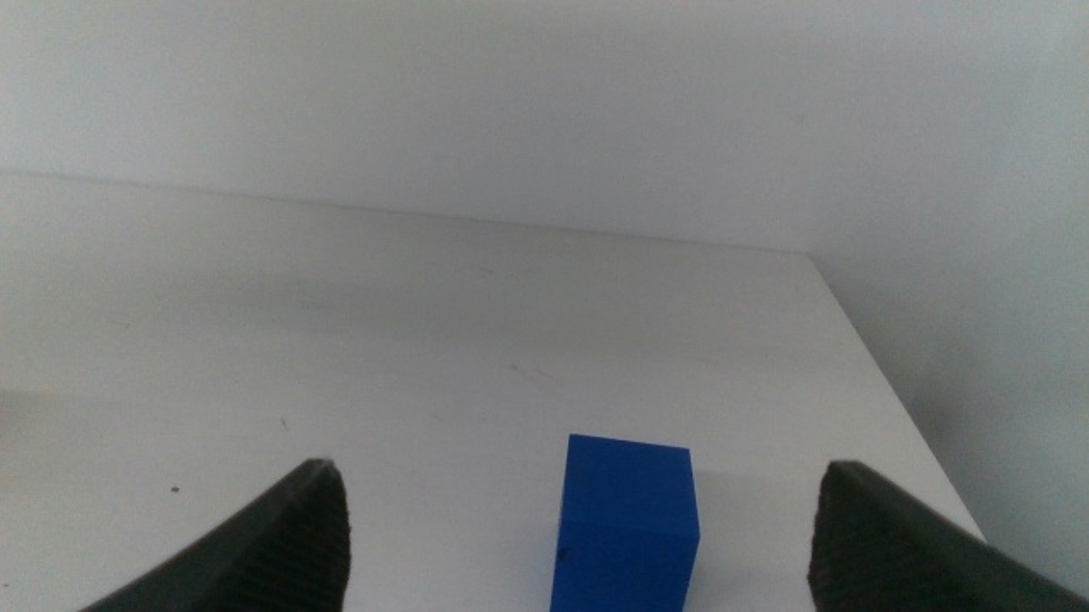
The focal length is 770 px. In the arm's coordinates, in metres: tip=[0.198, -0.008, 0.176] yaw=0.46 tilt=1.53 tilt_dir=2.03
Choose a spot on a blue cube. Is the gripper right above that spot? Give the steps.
Blue cube: at (628, 517)
Where the gripper would land: below the picture
Offset right in the picture ≈ 0.030 m
Offset up in the picture ≈ 0.123 m
Picture right, in the arm's axes = (cos(yaw), sin(yaw)) = (cos(0.46), sin(0.46)) = (0.896, 0.444)
Picture up, in the arm's axes = (-sin(yaw), cos(yaw)) = (-0.444, 0.896)
Move = offset right × picture right + offset up × picture up = 0.030 × (0.896, 0.444) + 0.123 × (-0.444, 0.896) = (-0.028, 0.124) m
Goal = tip + move = (0.198, -0.008) + (-0.028, 0.124) = (0.170, 0.116) m
Distance to move = √((-0.028)² + 0.124²) = 0.127 m
Lined up (within 0.02 m)? 0.127 ≥ 0.02, so no
